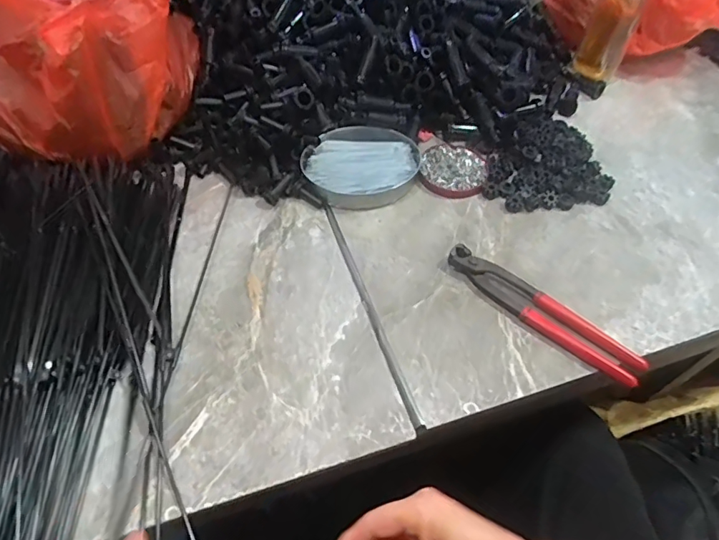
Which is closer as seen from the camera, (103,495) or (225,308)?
(103,495)

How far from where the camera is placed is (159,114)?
54.7cm

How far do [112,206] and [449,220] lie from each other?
34.2 cm

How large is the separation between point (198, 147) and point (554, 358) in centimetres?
43.7

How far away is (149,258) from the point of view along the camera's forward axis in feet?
1.568

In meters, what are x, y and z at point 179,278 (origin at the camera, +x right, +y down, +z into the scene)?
(-0.173, 0.008, 0.483)

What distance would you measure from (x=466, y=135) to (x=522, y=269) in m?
0.201

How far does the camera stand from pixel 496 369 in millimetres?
442

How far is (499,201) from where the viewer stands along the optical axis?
1.851 feet

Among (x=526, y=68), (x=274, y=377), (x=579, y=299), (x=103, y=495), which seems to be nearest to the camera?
(x=103, y=495)

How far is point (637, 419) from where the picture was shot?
0.657m

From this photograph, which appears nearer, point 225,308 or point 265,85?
point 225,308

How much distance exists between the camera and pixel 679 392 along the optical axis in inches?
26.87

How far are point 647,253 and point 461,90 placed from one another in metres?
0.285

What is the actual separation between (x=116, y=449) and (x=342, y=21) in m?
0.529

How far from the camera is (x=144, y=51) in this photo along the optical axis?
1.673 ft

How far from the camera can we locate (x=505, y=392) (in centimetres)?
42.6

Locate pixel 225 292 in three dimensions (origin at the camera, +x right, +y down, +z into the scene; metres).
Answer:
(-0.127, 0.022, 0.476)

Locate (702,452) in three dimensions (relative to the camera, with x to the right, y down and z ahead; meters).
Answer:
(0.481, 0.256, 0.692)

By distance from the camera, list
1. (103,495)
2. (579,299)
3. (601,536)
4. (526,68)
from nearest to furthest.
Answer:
(103,495) → (579,299) → (601,536) → (526,68)

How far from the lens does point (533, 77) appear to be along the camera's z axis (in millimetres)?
668

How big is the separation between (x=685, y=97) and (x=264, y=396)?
2.460ft
